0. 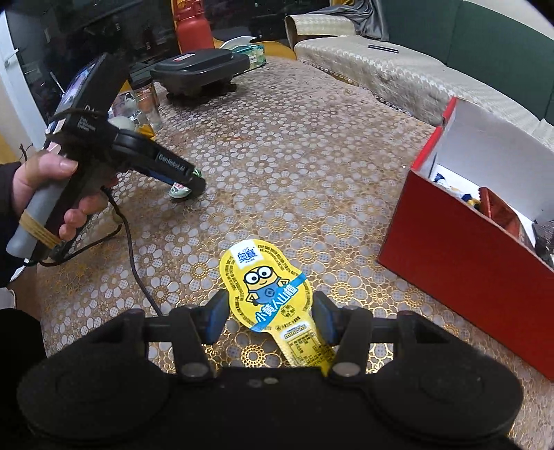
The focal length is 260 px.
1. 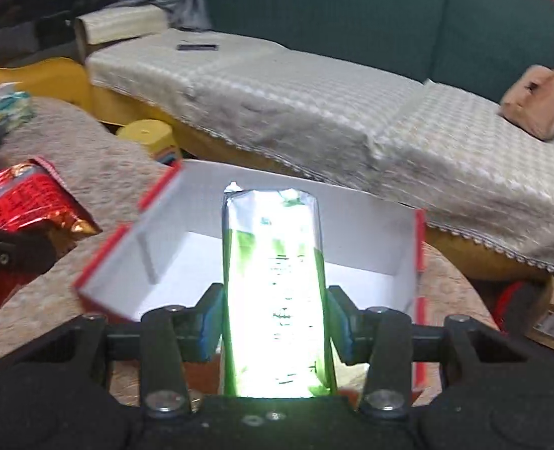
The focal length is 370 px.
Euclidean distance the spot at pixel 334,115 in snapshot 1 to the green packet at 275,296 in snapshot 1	34.4 inches
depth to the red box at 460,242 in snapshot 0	5.3 inches
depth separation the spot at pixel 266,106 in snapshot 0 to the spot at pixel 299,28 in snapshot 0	26.3 inches
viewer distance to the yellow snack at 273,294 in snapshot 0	5.9 inches
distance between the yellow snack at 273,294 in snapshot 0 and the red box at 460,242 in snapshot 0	5.0 inches
